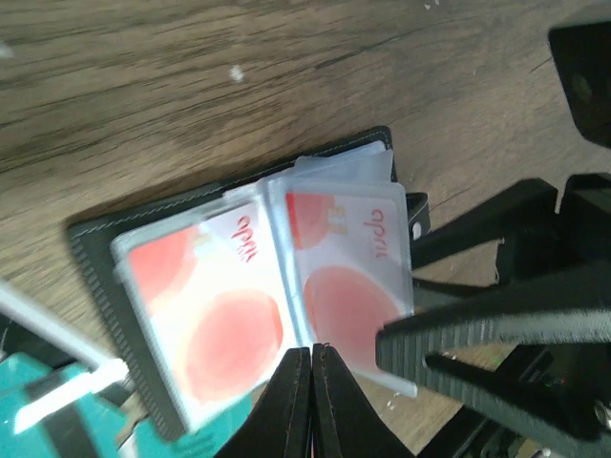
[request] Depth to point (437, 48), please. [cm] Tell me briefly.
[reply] The camera sees point (437, 48) at a depth of 21.1 centimetres.
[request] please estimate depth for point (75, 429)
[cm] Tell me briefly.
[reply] The camera is separated from point (75, 429) by 14.3 centimetres.
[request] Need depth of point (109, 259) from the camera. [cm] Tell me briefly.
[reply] Seen from the camera, point (109, 259) lies at a depth of 13.6 centimetres.
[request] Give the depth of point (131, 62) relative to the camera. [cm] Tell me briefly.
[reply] From the lens, point (131, 62) is about 12.8 centimetres away.
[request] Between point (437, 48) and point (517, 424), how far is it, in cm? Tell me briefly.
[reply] Point (437, 48) lies at a distance from point (517, 424) of about 19.0 centimetres.
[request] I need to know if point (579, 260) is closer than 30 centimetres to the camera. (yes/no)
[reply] Yes
